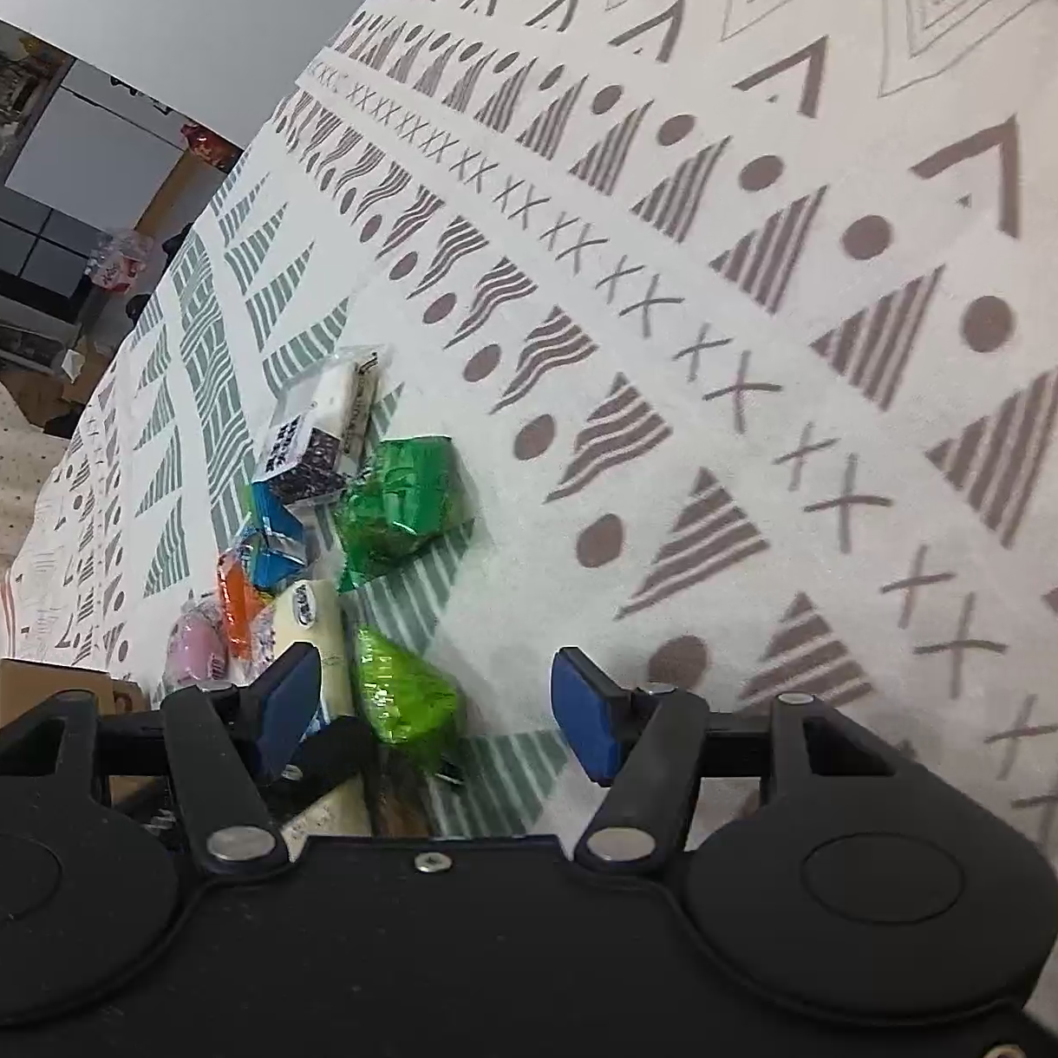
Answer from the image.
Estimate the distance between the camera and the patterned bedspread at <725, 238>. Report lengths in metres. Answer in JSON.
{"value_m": 0.179}
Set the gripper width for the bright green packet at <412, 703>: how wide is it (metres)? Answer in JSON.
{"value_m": 0.038}
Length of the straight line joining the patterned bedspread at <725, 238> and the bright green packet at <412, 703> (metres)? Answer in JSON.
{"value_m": 0.176}
